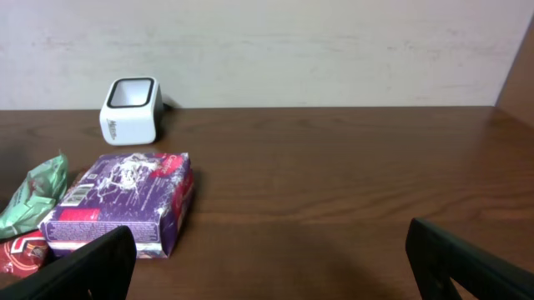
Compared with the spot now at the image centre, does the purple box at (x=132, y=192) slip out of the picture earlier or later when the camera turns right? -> Earlier
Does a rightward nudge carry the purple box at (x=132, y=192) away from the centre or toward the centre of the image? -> Toward the centre
